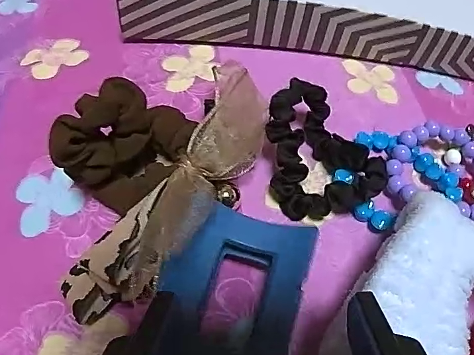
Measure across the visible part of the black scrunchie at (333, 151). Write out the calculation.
Actual size ≈ 5.7 cm
Edge pixels: (269, 109), (352, 209)
Apparent size = √((352 - 269)² + (209 - 109)²) = 130 px
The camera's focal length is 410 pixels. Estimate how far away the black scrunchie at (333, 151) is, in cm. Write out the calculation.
Distance = focal length × actual size / apparent size = 410 × 5.7 / 130 = 18.0 cm
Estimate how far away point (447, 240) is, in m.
0.14
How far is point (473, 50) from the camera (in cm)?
22.7
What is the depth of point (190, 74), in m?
0.22
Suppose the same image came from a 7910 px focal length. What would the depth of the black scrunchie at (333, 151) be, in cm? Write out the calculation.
Distance = focal length × actual size / apparent size = 7910 × 5.7 / 130 = 346.8 cm
